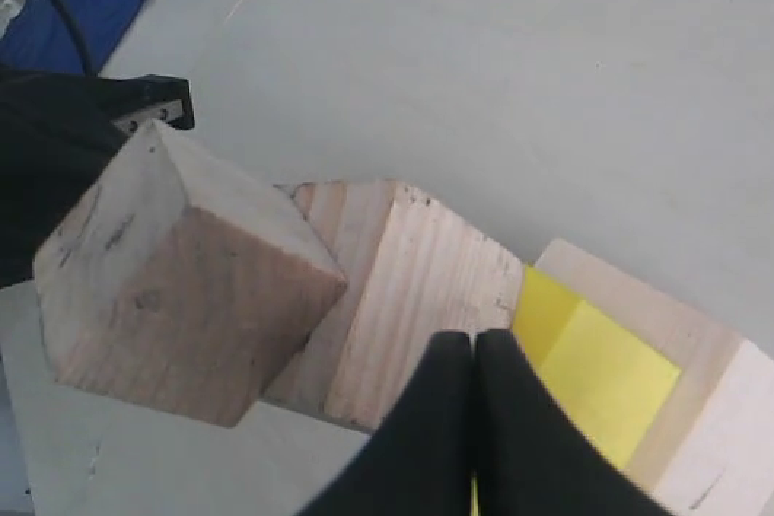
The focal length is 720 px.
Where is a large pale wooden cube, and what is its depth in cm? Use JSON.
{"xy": [185, 279], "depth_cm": 12.5}
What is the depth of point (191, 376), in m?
0.134
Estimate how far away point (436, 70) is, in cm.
49.5
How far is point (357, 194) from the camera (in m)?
0.159
